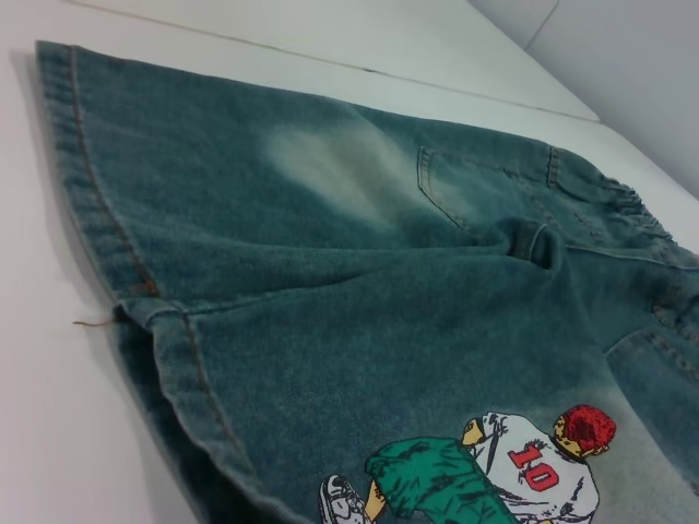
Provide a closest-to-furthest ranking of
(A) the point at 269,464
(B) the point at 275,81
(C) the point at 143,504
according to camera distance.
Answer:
1. (C) the point at 143,504
2. (A) the point at 269,464
3. (B) the point at 275,81

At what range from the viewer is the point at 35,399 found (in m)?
0.202

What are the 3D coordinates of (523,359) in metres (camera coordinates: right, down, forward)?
(0.094, 0.048, 0.345)

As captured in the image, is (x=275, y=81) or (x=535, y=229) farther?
(x=275, y=81)

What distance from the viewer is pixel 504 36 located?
3.417ft

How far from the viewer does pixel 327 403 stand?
25.5 centimetres

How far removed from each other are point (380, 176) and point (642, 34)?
2.233ft

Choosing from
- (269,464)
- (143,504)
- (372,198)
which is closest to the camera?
(143,504)

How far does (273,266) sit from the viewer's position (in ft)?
0.922

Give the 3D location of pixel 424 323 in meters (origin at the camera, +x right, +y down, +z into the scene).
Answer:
(0.040, 0.028, 0.323)

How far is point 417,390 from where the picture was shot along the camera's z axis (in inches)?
11.34

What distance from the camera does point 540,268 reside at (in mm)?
358

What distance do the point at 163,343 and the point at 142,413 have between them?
0.025 metres

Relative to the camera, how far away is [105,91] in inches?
13.60

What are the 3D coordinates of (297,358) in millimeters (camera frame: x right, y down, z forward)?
(-18, 37, 266)

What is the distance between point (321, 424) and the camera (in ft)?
0.808

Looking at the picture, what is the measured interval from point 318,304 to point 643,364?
0.238 metres

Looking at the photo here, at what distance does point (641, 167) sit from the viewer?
832 mm

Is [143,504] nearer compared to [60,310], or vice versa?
[143,504]

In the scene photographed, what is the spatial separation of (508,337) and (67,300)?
0.721 ft

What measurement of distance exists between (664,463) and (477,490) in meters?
0.107

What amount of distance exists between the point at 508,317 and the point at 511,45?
77.1 centimetres

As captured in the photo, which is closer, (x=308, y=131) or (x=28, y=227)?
(x=28, y=227)
